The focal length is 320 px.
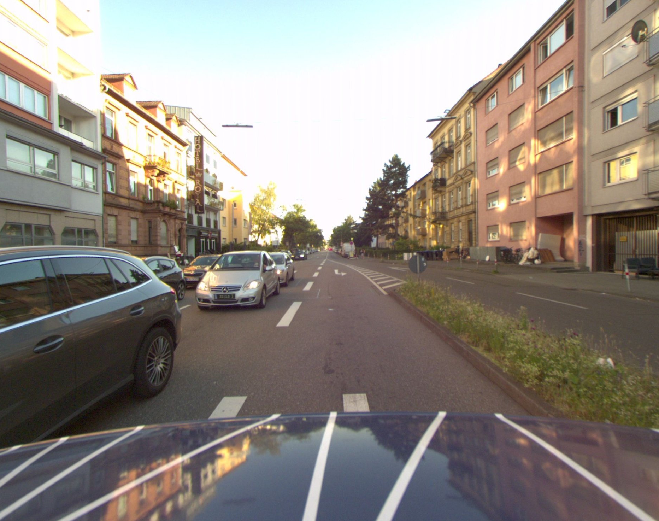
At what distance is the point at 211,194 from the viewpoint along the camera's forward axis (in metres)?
42.4

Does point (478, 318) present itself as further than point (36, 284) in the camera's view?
Yes

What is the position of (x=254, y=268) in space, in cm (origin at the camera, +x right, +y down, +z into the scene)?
(-212, 22, 923)

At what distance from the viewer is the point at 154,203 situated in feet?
88.9

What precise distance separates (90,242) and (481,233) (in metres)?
31.6

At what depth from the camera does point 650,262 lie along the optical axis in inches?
545

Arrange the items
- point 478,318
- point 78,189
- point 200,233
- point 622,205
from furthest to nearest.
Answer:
point 200,233
point 78,189
point 622,205
point 478,318

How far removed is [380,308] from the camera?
9.07 m

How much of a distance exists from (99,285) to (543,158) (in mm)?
24756

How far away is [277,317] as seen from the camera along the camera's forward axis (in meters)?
8.14

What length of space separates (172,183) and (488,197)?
99.3 ft

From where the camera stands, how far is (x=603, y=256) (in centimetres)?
1702

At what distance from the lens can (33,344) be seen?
2266 millimetres

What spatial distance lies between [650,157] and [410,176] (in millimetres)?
33072

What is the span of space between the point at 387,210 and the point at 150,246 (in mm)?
33322

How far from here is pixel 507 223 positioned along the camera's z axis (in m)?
25.7

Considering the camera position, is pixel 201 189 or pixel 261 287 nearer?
pixel 261 287

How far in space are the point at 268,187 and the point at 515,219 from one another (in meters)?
40.1

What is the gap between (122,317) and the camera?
3.20 meters

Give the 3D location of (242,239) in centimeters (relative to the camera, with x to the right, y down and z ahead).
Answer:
(-1359, -339, 5037)

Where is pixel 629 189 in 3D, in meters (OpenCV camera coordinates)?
(14.15, -3.34, 14.85)

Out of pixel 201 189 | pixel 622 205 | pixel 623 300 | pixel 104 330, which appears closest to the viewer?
pixel 104 330

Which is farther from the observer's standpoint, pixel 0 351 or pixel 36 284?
pixel 36 284
